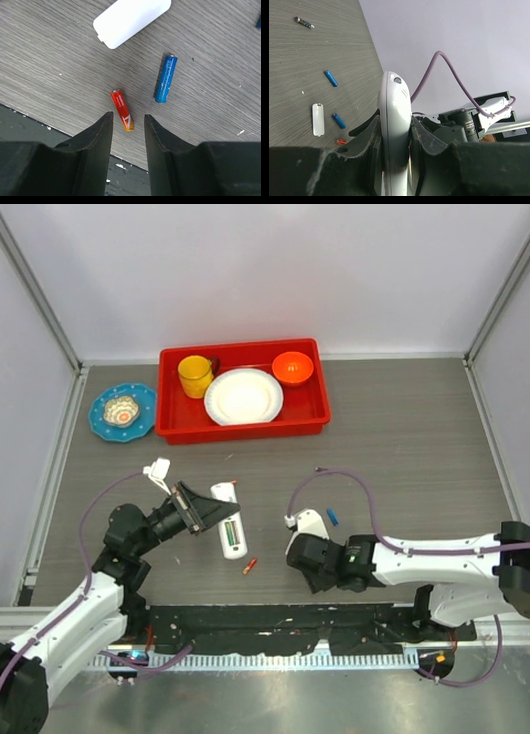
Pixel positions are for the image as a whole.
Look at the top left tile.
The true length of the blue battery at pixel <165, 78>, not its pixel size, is 43 mm.
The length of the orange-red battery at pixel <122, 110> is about 43 mm.
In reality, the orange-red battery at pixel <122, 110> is 10 mm wide.
